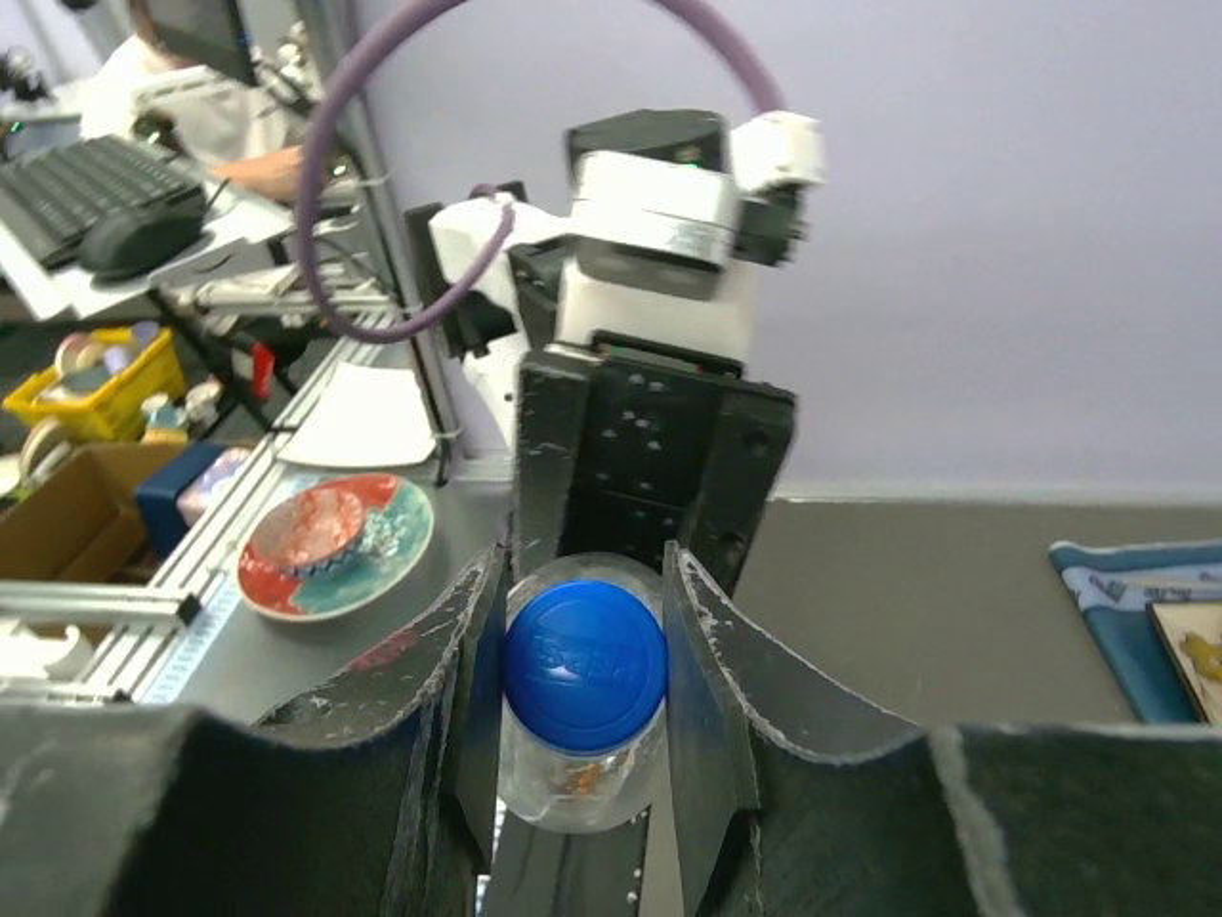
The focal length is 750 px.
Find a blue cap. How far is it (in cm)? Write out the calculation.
Location: (579, 650)
Opposite edges: (503, 667), (667, 667)
Size in pixels = 667 - 503 = 164 px
True size ≈ 2.0 cm
Depth = focal length * true size / size in pixels = 750 * 2.0 / 164 = 9.1 cm
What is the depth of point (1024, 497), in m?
0.80
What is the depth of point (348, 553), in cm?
79.3
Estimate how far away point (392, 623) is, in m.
0.76
